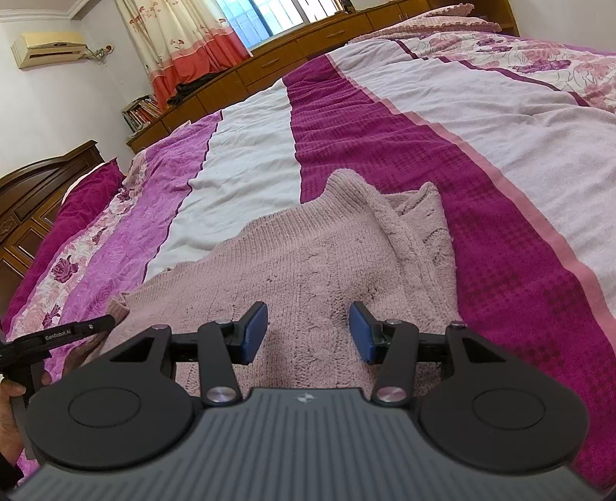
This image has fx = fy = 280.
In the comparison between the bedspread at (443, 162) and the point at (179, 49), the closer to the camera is the bedspread at (443, 162).
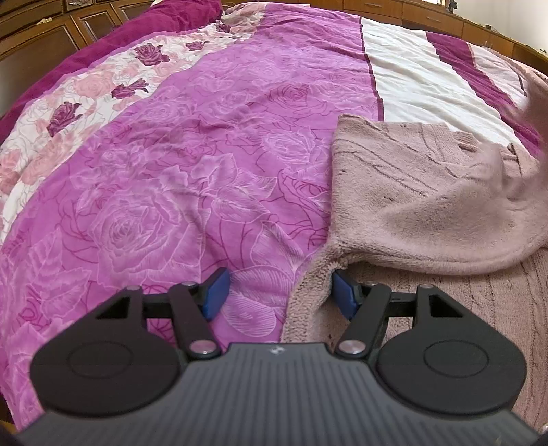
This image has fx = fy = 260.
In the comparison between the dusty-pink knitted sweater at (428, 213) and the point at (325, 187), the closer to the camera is the dusty-pink knitted sweater at (428, 213).
